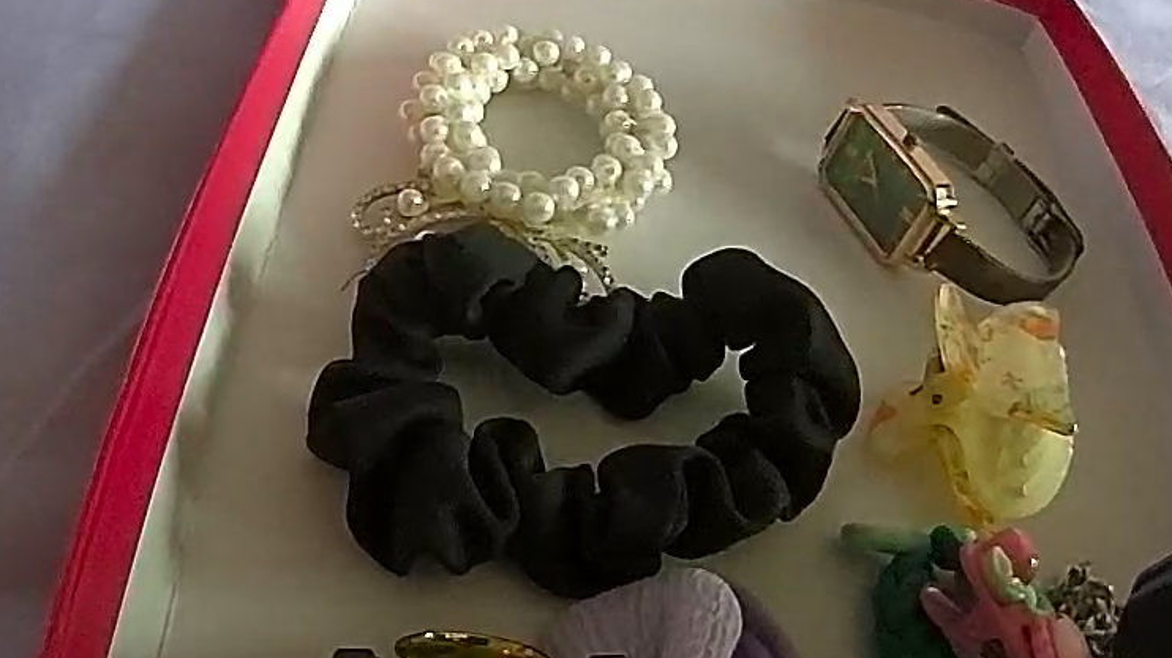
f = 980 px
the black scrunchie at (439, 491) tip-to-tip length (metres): 0.081
